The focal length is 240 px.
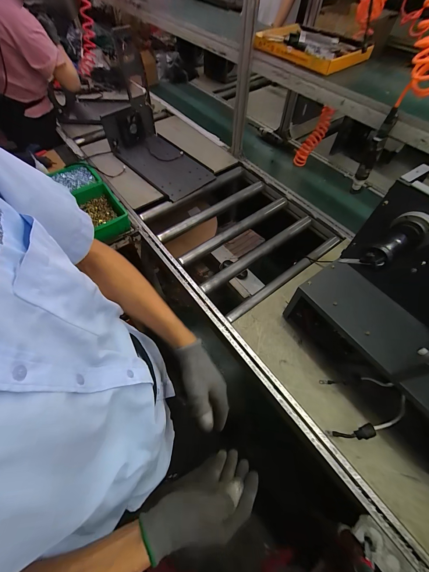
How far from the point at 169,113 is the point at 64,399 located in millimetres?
1654

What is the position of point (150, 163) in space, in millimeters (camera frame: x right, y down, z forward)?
(-311, -590, 1148)

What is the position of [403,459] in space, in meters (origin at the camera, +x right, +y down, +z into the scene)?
(0.453, 0.416, 0.570)

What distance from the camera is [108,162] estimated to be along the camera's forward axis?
116.0 centimetres

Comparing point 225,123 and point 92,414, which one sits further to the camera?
point 225,123

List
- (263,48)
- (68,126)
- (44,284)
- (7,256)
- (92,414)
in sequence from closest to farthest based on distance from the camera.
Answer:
(7,256)
(44,284)
(92,414)
(263,48)
(68,126)

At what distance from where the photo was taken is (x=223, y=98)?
1586mm

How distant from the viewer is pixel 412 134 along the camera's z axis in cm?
67.6

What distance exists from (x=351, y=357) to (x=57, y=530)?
0.70m

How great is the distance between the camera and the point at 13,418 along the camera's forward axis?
169mm

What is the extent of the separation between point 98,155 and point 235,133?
0.69 m

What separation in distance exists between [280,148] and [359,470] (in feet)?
4.55

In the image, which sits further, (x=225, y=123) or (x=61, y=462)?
(x=225, y=123)

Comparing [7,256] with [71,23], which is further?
[71,23]

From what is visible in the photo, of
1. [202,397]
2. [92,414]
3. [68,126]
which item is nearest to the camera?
[92,414]

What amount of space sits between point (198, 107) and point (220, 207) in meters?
0.85

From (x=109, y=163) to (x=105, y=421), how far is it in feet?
4.03

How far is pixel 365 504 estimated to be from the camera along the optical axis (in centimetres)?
53.3

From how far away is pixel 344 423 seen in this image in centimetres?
60.7

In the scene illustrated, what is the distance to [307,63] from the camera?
827 millimetres

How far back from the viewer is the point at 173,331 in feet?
1.34

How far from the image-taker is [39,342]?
206mm

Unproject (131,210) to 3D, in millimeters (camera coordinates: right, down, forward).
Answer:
(-341, -310, 971)
